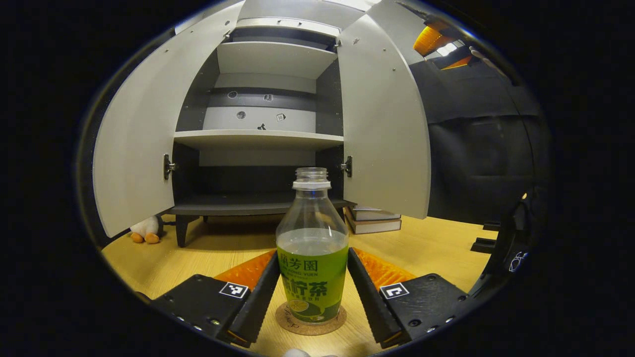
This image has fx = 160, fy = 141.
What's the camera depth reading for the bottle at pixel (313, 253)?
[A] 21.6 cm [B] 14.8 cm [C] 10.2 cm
C
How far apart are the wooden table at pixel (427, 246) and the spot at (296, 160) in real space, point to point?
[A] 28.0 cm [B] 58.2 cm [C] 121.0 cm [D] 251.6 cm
B
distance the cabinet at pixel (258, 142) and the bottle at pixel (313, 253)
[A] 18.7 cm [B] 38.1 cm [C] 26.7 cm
B
